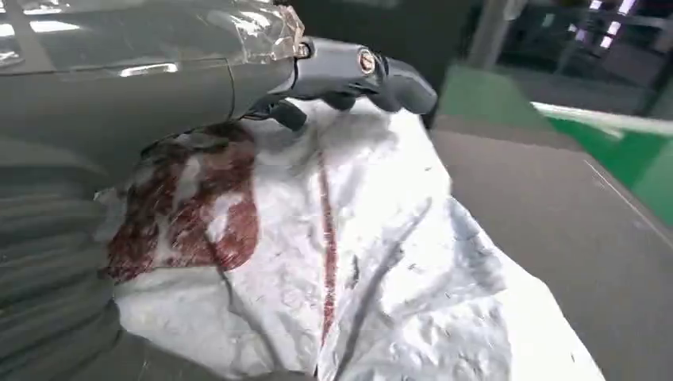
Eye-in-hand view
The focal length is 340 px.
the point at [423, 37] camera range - 10.3 in.
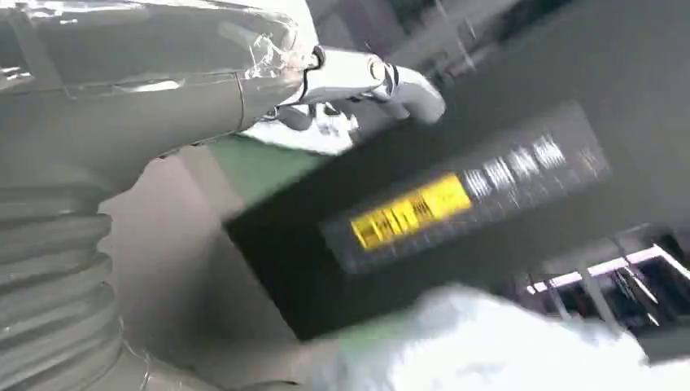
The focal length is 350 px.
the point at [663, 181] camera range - 8.1 in.
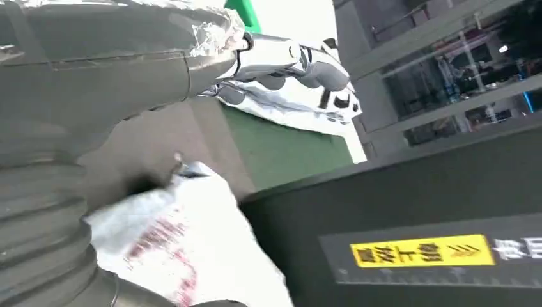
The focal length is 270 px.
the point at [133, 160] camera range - 9.1 in.
